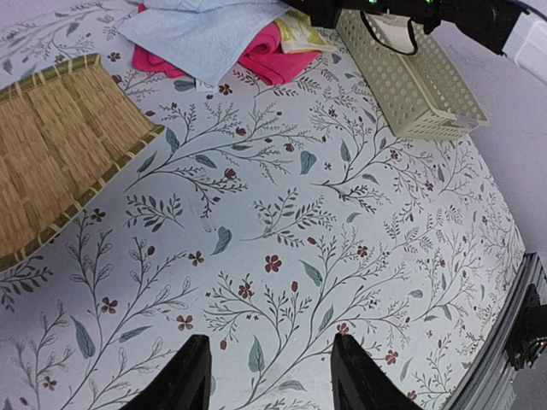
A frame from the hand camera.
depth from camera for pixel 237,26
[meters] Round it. 0.28 m.
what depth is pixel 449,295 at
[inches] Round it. 13 in.
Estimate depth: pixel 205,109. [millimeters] 295 mm.
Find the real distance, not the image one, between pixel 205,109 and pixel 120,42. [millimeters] 152 mm.
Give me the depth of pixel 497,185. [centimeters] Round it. 54 cm.
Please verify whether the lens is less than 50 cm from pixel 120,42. Yes.
